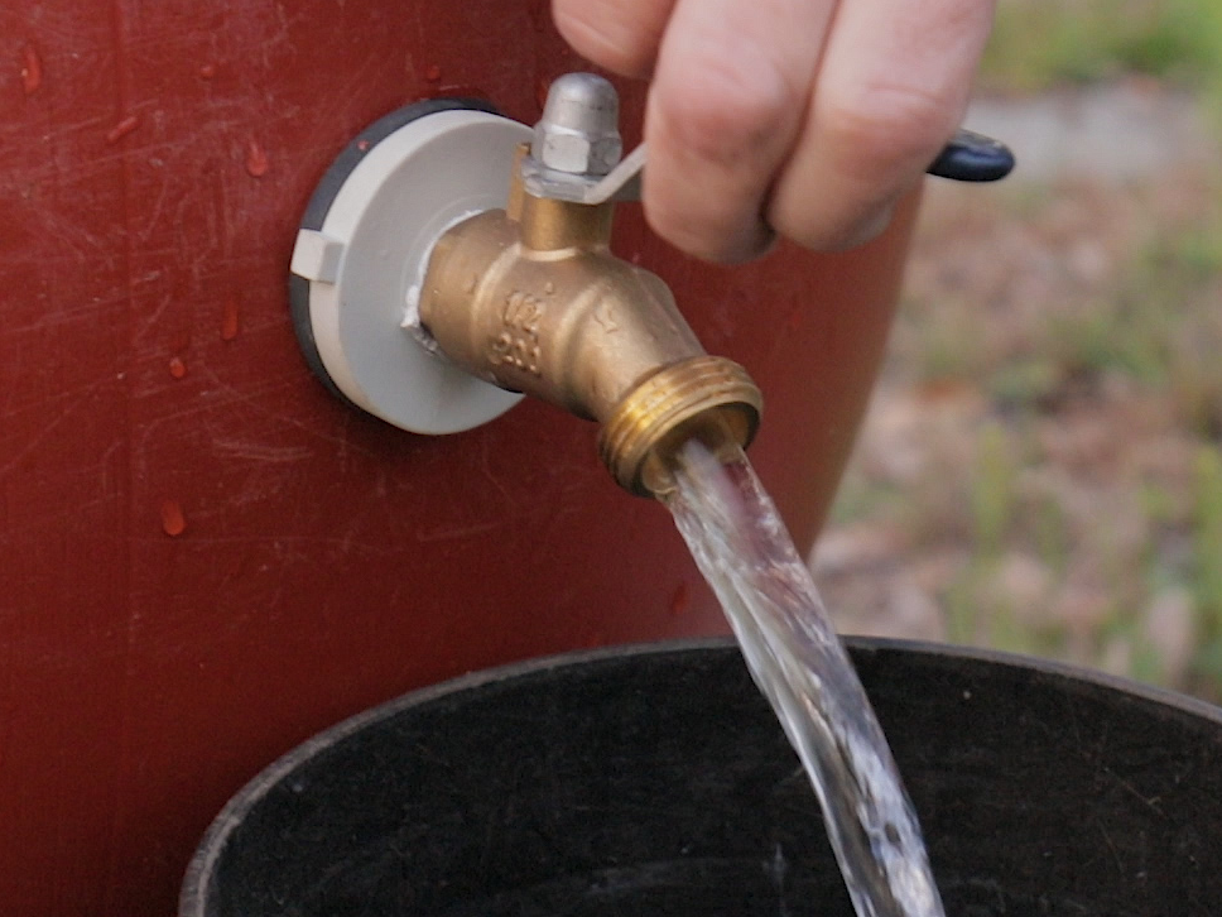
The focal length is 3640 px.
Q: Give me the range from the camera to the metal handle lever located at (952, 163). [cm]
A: 61.4
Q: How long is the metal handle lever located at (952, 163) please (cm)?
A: 8.1
